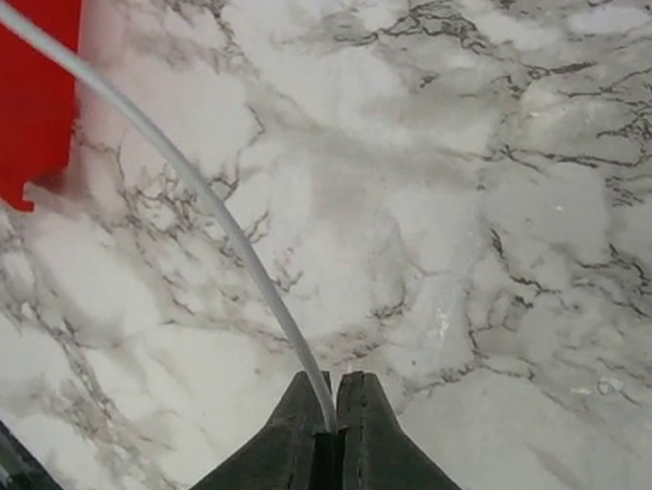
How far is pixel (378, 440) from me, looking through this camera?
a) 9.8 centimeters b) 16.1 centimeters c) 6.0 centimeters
a
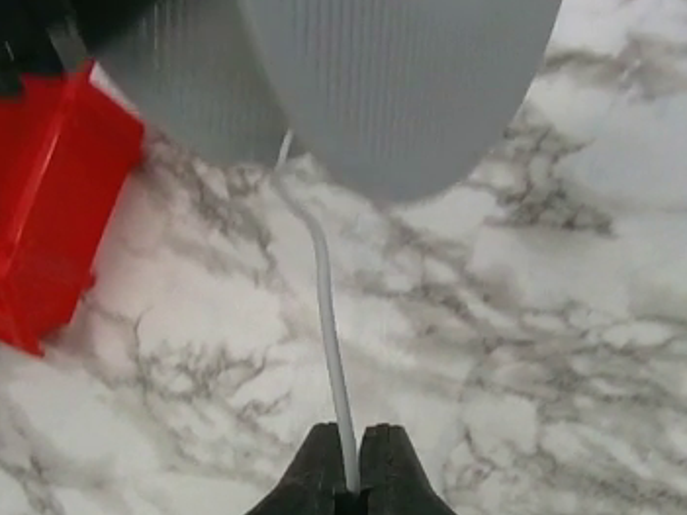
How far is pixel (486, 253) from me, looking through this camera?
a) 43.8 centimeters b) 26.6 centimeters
a
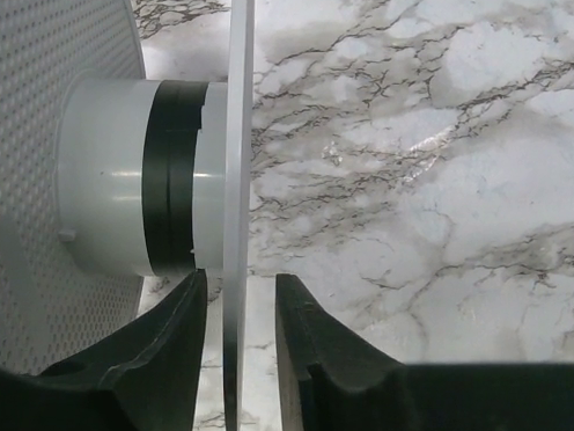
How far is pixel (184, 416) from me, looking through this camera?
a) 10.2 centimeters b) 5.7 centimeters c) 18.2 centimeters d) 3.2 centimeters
a
